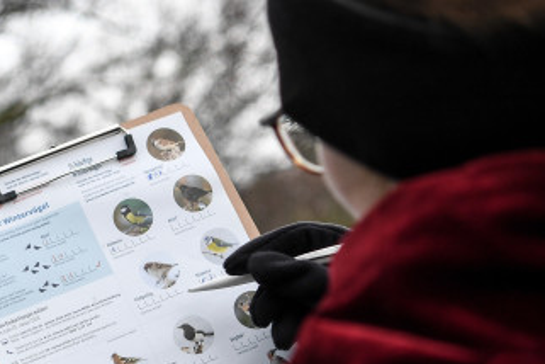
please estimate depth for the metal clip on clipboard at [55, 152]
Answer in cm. 122 centimeters
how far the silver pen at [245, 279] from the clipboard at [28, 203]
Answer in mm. 188 millimeters
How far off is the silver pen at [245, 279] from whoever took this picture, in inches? 45 inches
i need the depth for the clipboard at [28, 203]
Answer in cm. 121 centimeters
